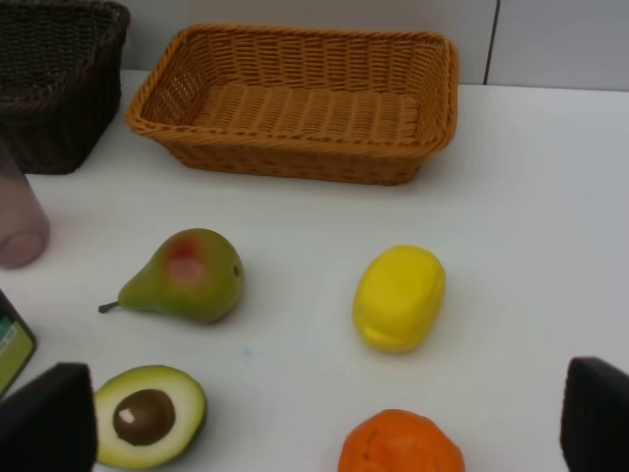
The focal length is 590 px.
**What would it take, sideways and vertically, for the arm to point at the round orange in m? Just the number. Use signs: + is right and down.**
[0.046, 0.164]

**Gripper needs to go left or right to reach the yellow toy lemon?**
right

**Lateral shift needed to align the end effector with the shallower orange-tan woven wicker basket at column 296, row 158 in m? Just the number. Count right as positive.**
-0.019

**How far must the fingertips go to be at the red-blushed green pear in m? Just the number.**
0.321

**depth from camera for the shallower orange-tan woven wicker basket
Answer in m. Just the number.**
0.534

